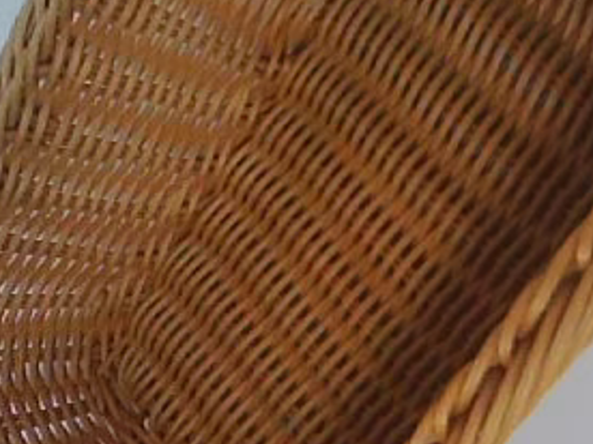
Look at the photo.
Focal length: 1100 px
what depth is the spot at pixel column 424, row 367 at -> I'd estimate 313 mm.
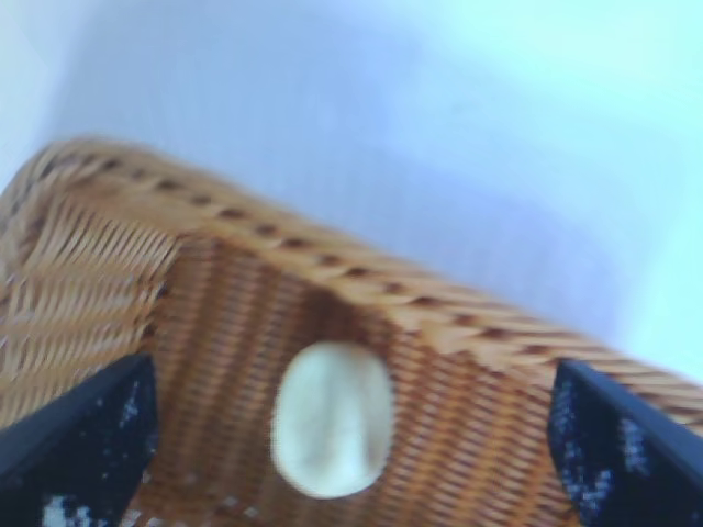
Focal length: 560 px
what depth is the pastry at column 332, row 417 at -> I'd estimate 249 mm.
